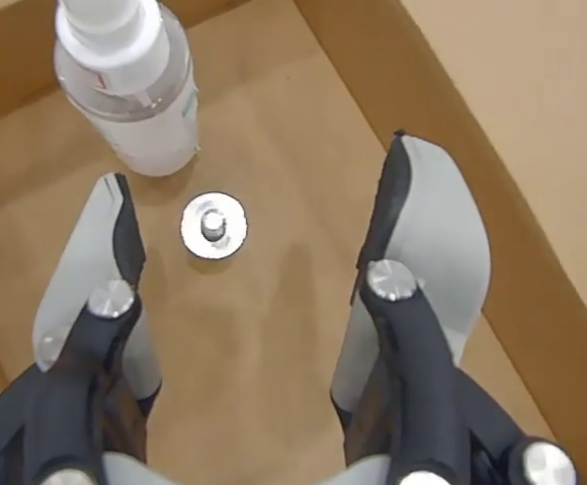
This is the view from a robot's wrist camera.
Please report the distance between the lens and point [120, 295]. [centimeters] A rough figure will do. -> Depth: 9 centimeters.
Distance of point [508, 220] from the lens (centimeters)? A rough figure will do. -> Close to 19 centimeters.
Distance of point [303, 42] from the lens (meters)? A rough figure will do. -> Roughly 0.23 meters.
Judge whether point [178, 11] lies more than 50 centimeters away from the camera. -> No
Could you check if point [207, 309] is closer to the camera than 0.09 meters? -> No
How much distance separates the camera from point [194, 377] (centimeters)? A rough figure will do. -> Depth: 22 centimeters.
